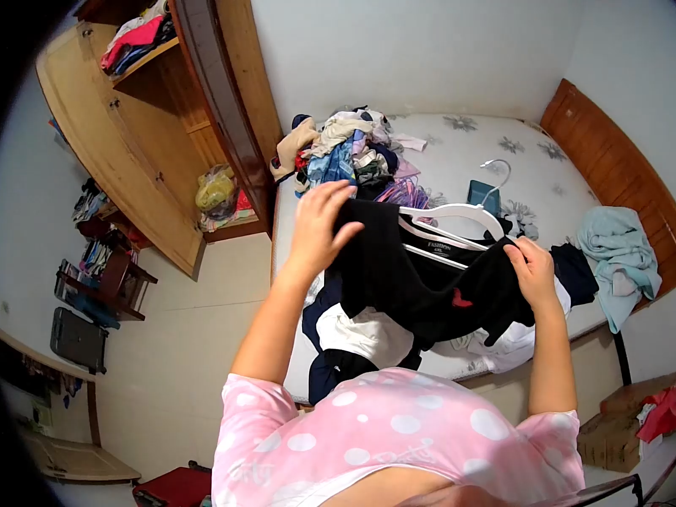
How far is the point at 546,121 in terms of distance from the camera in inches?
59.13

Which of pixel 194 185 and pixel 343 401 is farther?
pixel 194 185

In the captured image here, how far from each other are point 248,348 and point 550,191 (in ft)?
6.060

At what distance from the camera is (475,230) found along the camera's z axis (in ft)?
3.811

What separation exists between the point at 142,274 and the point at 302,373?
2.181m

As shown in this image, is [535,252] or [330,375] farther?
[330,375]

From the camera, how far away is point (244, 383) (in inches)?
13.47

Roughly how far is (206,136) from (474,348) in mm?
2309

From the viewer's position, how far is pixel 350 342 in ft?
2.879

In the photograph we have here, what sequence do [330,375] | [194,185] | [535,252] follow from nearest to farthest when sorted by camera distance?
[535,252], [330,375], [194,185]

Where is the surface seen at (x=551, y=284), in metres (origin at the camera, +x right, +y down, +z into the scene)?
(0.311, 0.044, 0.284)

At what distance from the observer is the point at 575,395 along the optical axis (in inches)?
9.46

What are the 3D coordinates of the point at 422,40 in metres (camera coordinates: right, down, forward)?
(0.518, -1.519, 1.300)

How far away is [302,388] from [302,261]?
72.7 cm

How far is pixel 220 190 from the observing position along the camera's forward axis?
1733 mm

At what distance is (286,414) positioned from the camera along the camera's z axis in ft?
1.093

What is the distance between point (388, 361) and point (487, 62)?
216.2 cm

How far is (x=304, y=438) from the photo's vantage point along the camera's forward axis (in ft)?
0.790

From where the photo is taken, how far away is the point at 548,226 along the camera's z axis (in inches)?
42.69

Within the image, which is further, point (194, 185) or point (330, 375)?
point (194, 185)

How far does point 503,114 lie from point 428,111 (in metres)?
0.721

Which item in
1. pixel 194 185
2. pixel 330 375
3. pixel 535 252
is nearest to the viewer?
pixel 535 252

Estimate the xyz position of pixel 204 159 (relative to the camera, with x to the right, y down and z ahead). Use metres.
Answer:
(-1.130, -0.776, 1.854)
